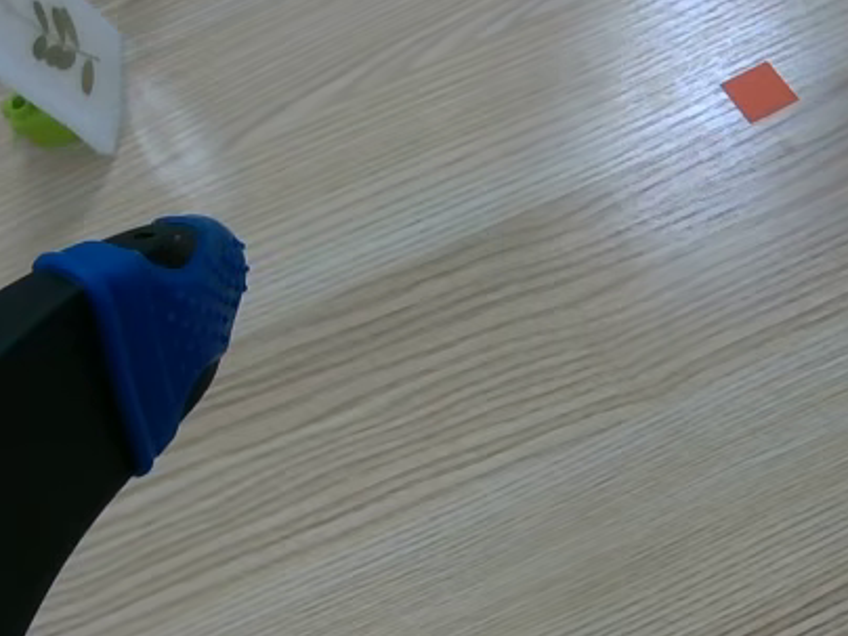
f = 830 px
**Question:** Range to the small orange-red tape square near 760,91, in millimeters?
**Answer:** The distance between the lens and the small orange-red tape square near 760,91 is 305 millimeters.

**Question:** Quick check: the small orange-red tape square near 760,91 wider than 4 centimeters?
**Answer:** nope

